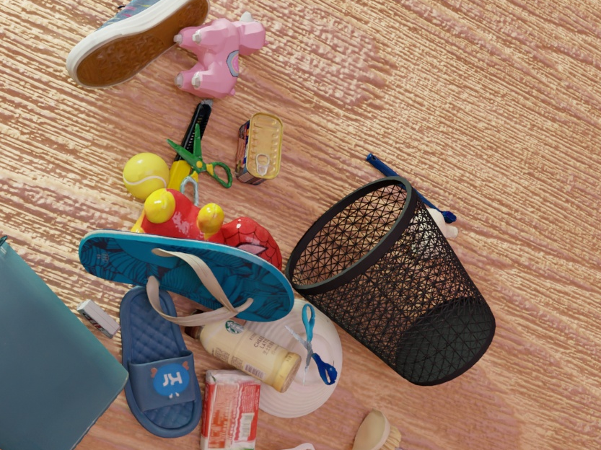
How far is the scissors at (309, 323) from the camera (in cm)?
89.9
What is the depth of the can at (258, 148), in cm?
98.5
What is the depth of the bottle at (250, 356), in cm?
90.8
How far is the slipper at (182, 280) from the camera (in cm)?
85.9
